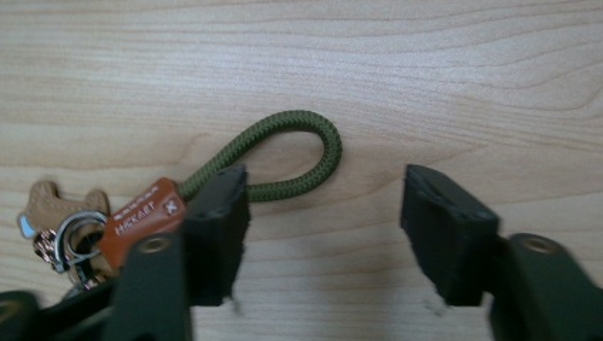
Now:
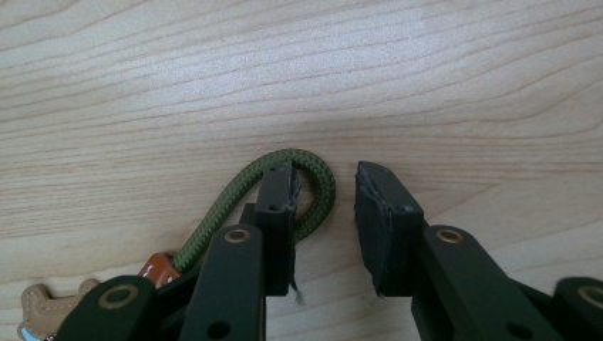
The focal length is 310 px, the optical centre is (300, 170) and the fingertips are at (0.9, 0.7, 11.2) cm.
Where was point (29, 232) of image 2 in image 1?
[45, 120]
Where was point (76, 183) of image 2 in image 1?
[99, 81]
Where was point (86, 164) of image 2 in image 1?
[113, 64]
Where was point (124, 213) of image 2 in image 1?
[138, 117]
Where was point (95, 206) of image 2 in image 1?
[113, 106]
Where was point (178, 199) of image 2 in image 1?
[191, 112]
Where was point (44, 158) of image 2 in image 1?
[77, 53]
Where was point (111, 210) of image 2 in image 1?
[127, 112]
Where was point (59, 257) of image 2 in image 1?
[68, 149]
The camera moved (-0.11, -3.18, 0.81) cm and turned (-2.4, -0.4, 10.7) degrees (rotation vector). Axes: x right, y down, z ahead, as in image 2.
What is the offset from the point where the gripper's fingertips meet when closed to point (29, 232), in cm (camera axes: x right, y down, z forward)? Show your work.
Same point in image 1: (45, 120)
Lens distortion: small
Without the rotation = (45, 120) rotated by (2.4, 0.4, -10.7) degrees = (41, 155)
Disparity in y = 155 − 232 = -77 px
Pixels from centre = 155 − 170 = -15 px
Depth = (focal length × move down − pixels from centre × move ahead) ÷ disparity = (310 × (-3.18) − (-15) × 0.81) ÷ (-77) = (-985.8 − (-12.15)) ÷ (-77) = -973.65 ÷ (-77) = 12.6 cm
Right of the camera ≈ -11.2 cm
Down from the camera ≈ 2.6 cm
From the fingertips = (right, down, depth) − fingertips = (-11.2, 2.6, 12.6) − (0.9, 0.7, 11.2) = (-12.1, 1.9, 1.4) cm
Between the fingers? no
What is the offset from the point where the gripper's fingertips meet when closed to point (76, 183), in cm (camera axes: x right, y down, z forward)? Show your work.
Same point in image 1: (99, 81)
Lens distortion: small
Without the rotation = (99, 81) rotated by (2.4, 0.4, -10.7) degrees = (86, 106)
Disparity in y = 106 − 183 = -77 px
Pixels from centre = 106 − 170 = -64 px
Depth = (focal length × move down − pixels from centre × move ahead) ÷ disparity = (310 × (-3.18) − (-64) × 0.81) ÷ (-77) = (-985.8 − (-51.84)) ÷ (-77) = -933.96 ÷ (-77) = 12.1 cm
Right of the camera ≈ -8.9 cm
Down from the camera ≈ 0.5 cm
From the fingertips = (right, down, depth) − fingertips = (-8.9, 0.5, 12.1) − (0.9, 0.7, 11.2) = (-9.8, -0.2, 0.9) cm
Between the fingers? no
